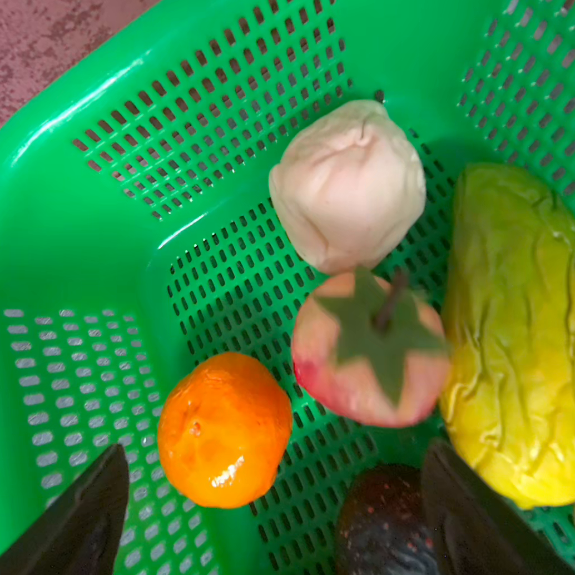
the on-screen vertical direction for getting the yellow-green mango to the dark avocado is down
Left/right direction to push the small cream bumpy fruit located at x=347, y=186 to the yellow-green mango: right.
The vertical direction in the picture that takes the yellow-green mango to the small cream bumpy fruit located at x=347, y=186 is up.
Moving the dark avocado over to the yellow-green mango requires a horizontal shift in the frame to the right.
